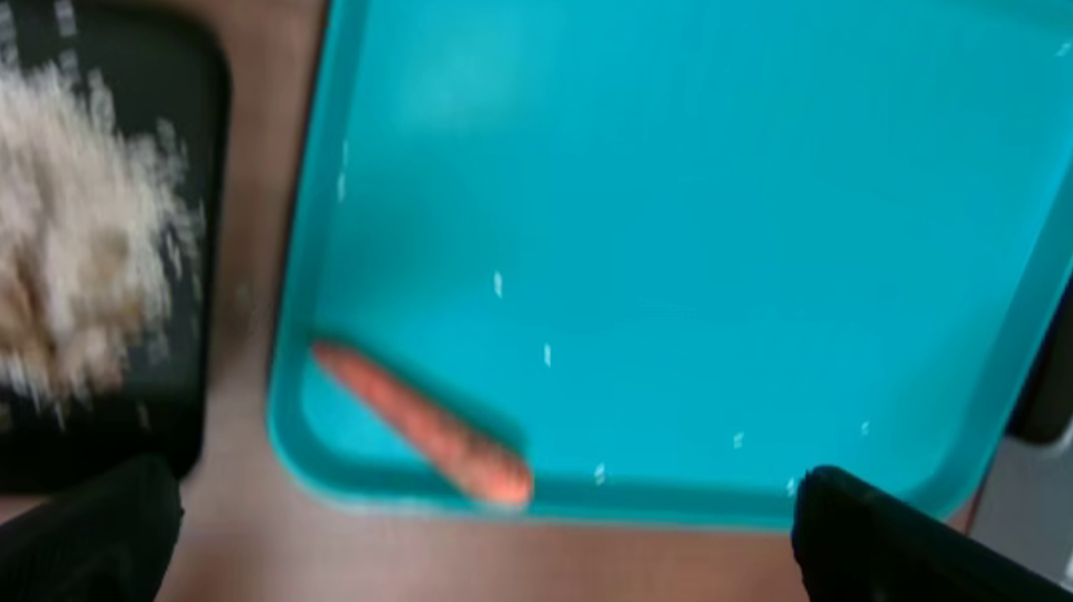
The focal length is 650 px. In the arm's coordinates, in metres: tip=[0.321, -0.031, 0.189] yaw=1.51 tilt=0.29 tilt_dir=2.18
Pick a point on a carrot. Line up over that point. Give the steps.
Carrot: pixel (489, 471)
Going straight down, the gripper lands at: (382, 219)
Offset right in the image ≈ 0.043 m
Offset up in the image ≈ -0.114 m
Image right, in the arm's axes = (cos(yaw), sin(yaw)) = (cos(1.51), sin(1.51)) = (0.061, 0.998)
Image up, in the arm's axes = (-sin(yaw), cos(yaw)) = (-0.998, 0.061)
Move = offset right * image right + offset up * image up = 0.043 * (0.061, 0.998) + (-0.114) * (-0.998, 0.061) = (0.116, 0.036) m
Target = tip + move = (0.321, -0.031) + (0.116, 0.036) = (0.437, 0.005) m
Length of the move = sqrt(0.116^2 + 0.036^2) = 0.121 m
Lined up to begin with (within 0.02 m)? 0.121 >= 0.02, so no
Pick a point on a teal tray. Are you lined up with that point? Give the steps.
Teal tray: pixel (715, 146)
Going straight down, the gripper lands at: (382, 219)
Offset right in the image ≈ 0.155 m
Offset up in the image ≈ 0.030 m
Image right, in the arm's axes = (cos(yaw), sin(yaw)) = (cos(1.51), sin(1.51)) = (0.061, 0.998)
Image up, in the arm's axes = (-sin(yaw), cos(yaw)) = (-0.998, 0.061)
Move = offset right * image right + offset up * image up = 0.155 * (0.061, 0.998) + 0.030 * (-0.998, 0.061) = (-0.020, 0.157) m
Target = tip + move = (0.321, -0.031) + (-0.020, 0.157) = (0.301, 0.126) m
Length of the move = sqrt((-0.020)^2 + 0.157^2) = 0.158 m
Lined up (within 0.02 m)? 0.158 >= 0.02, so no
